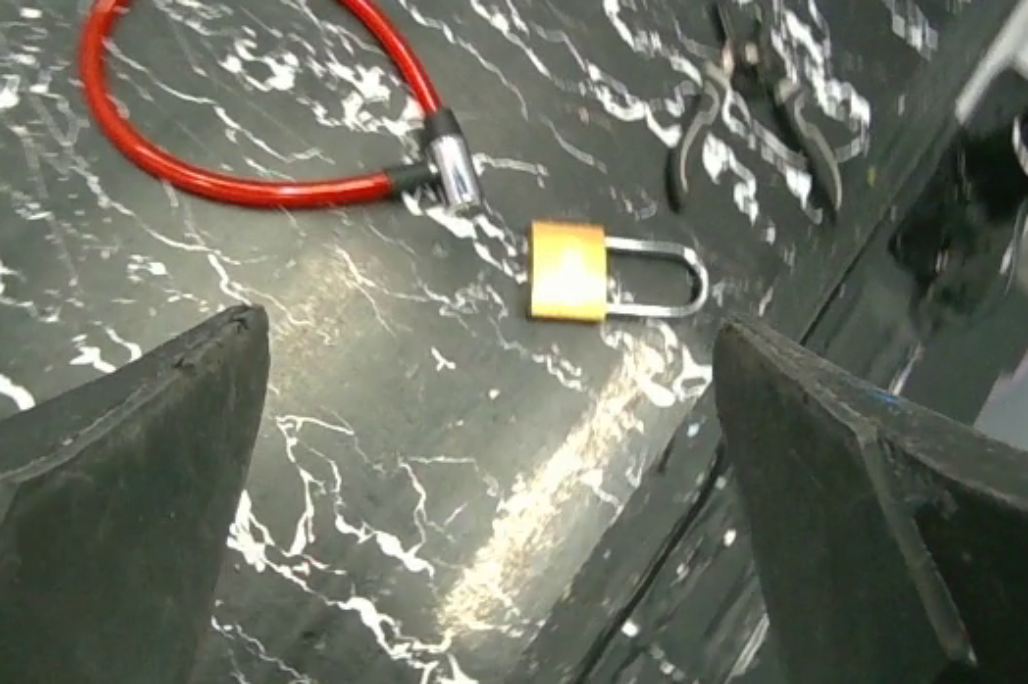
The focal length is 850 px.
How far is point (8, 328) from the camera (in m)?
0.437
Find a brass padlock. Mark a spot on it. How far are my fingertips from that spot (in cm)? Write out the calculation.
Where the fingertips would meet: pixel (487, 324), depth ≈ 14.9 cm
Brass padlock: pixel (569, 245), depth ≈ 50.1 cm
Forward = object depth - fingertip depth = 50.1 - 14.9 = 35.2 cm
Right of the fingertips ≈ 4.3 cm
Down from the fingertips ≈ -0.5 cm
Straight-line distance = sqrt(forward^2 + right^2 + down^2) = sqrt(35.2^2 + 4.3^2 + (-0.5)^2) = 35.5 cm
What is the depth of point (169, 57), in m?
0.500
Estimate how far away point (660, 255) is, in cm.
52.9
